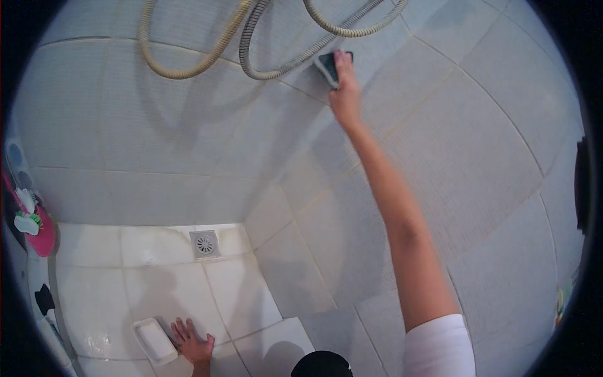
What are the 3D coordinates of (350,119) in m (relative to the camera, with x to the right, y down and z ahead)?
(0.095, -0.115, 0.314)

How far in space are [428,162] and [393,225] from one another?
176 mm

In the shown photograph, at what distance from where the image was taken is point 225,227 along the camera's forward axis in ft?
2.443

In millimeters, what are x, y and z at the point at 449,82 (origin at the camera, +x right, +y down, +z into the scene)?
(324, -219, 264)

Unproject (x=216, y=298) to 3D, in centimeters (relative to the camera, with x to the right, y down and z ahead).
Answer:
(-26.7, 38.3, 52.7)

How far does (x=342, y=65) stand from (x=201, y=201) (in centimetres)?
54.4

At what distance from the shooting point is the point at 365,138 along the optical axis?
0.299 meters

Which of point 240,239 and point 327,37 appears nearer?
point 327,37

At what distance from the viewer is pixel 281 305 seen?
2.053 ft

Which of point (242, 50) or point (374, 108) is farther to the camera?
point (374, 108)

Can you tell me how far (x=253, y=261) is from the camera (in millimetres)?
721

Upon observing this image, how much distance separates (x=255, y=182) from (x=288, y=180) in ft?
0.362

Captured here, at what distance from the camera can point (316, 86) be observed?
385 mm

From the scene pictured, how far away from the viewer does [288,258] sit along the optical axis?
0.595 meters

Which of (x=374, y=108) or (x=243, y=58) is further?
(x=374, y=108)

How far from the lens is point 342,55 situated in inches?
12.10

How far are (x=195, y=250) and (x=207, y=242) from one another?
0.061 meters

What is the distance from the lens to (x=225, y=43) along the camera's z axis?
0.177 m

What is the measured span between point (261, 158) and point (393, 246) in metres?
0.401

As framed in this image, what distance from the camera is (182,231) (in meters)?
0.612

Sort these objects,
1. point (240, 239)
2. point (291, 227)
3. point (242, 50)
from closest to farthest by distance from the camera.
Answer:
point (242, 50) < point (291, 227) < point (240, 239)

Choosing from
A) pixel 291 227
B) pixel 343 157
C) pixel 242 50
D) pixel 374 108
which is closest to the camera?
pixel 242 50

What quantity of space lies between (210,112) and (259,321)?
67.2 centimetres
